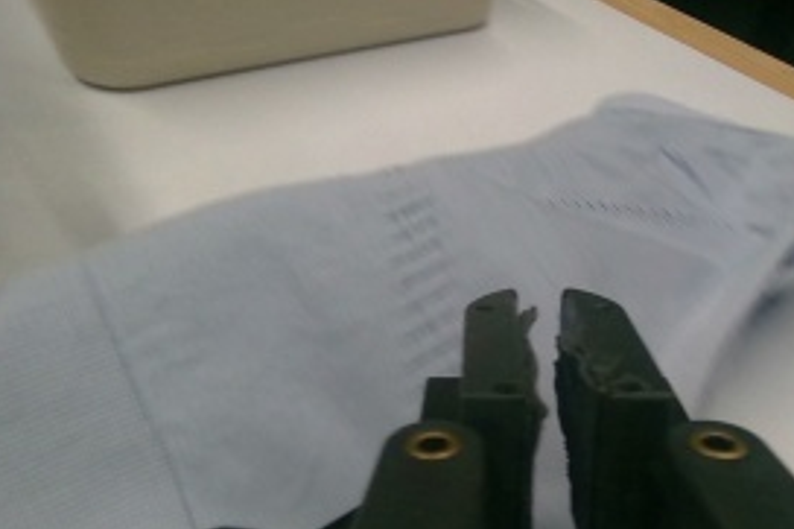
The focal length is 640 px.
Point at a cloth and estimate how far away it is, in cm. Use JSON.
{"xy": [307, 331], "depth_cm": 19.5}
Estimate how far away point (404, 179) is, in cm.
24.4
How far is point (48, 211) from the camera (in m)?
0.241
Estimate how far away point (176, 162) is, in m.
0.272
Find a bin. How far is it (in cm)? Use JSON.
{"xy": [255, 7], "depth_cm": 31.2}
